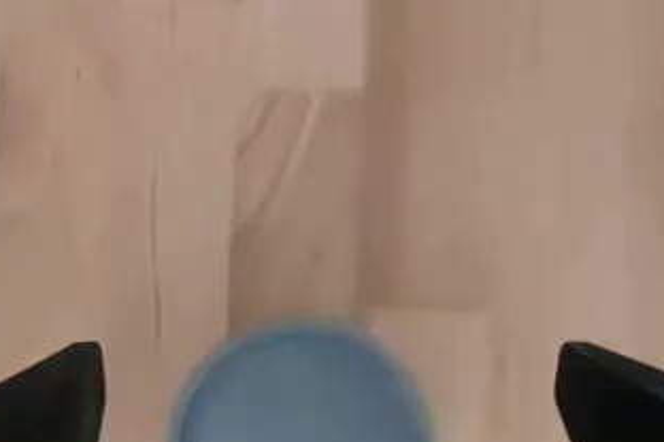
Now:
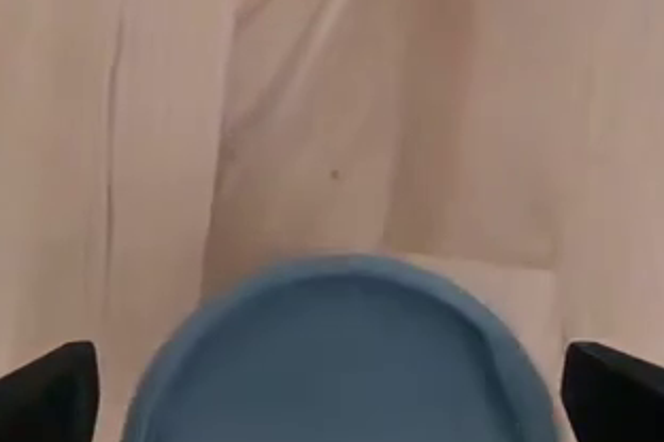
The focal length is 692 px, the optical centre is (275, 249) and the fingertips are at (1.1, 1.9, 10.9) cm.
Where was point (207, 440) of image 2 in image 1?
[218, 437]
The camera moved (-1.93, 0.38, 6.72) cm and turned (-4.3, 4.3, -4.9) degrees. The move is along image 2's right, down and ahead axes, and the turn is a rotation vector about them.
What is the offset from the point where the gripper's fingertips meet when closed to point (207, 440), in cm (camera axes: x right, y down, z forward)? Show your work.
Same point in image 1: (218, 437)
Lens distortion: small
With the camera's turn undone = (218, 437) rotated by (4.3, -4.3, 4.9) degrees = (153, 376)
Shift in y = 376 - 440 = -64 px
Pixels from centre = 376 - 249 = 127 px
Depth = (focal length * move down - pixels from centre * move ahead) / shift = (692 * 0.38 - 127 * 6.72) / (-64) = (262.96 - 853.44) / (-64) = -590.48 / (-64) = 9.2 cm
Right of the camera = (x - centre x) * depth / focal length = (207 - 275) * 9.2 / 692 = -0.9 cm
Down from the camera = (y - centre y) * depth / focal length = (440 - 249) * 9.2 / 692 = 2.5 cm
From the fingertips = (right, down, depth) - fingertips = (-0.9, 2.5, 9.2) - (1.1, 1.9, 10.9) = (-2.0, 0.6, -1.7) cm
Would closing now pinch that exact spot? yes
